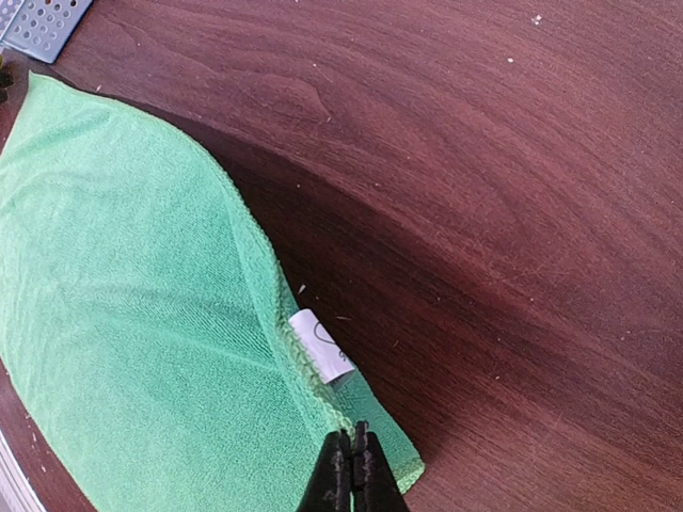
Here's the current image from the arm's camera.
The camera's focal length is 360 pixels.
please estimate depth for the spot at pixel x=118, y=217
(in mm)
Answer:
207 mm.
please estimate depth for the spot at pixel x=333, y=239
(in mm)
Answer:
165 mm.
please estimate depth for the spot at pixel x=529, y=353
(in mm)
Answer:
135 mm.
please estimate depth for the spot at pixel x=506, y=187
(in mm)
Answer:
145 mm.
please estimate depth for the spot at pixel x=490, y=30
(in mm)
Answer:
155 mm.
